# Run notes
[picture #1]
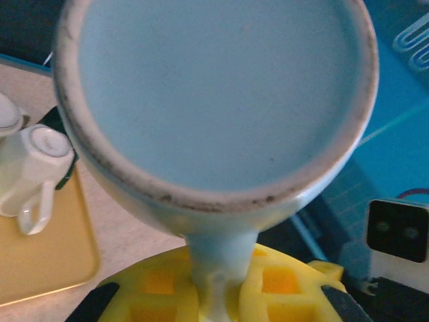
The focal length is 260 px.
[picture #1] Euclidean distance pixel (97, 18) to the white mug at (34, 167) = 12.2 inches.
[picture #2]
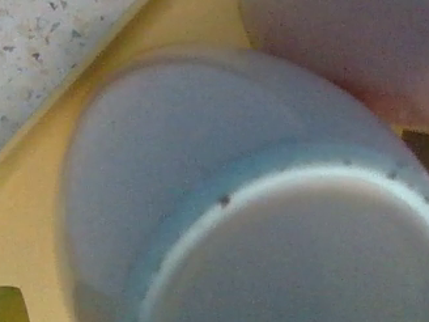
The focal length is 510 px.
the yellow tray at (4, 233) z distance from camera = 6.3 inches.
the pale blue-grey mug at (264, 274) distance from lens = 2.6 inches.
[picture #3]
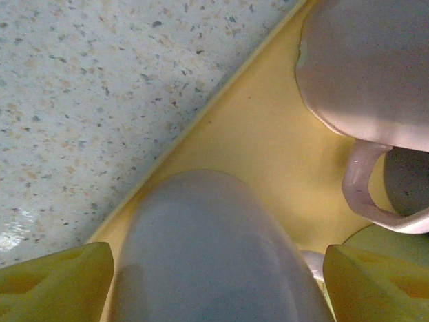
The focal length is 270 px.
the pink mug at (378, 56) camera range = 3.4 inches.
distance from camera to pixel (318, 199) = 6.2 inches.
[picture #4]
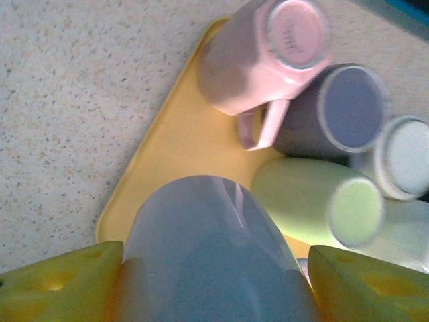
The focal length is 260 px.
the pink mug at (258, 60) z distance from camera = 6.6 inches.
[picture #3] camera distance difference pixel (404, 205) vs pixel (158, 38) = 1.0 inches.
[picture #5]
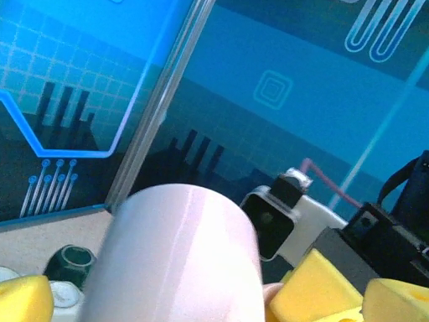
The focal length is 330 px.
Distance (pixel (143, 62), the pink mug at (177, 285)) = 29.2 inches.
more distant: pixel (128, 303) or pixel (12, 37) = Pixel (12, 37).
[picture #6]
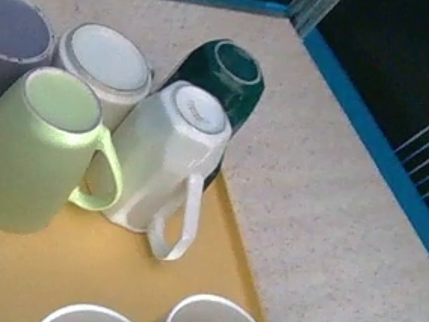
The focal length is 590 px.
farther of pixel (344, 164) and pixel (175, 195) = Pixel (344, 164).
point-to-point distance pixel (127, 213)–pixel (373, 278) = 12.4 inches.
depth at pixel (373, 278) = 25.9 inches.
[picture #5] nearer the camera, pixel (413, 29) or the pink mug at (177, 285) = The pink mug at (177, 285).
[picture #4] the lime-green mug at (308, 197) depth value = 8.1 inches.
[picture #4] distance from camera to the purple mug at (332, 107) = 8.2 inches.
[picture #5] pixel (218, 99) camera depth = 32.4 inches.
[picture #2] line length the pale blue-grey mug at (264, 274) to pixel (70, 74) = 4.1 inches.
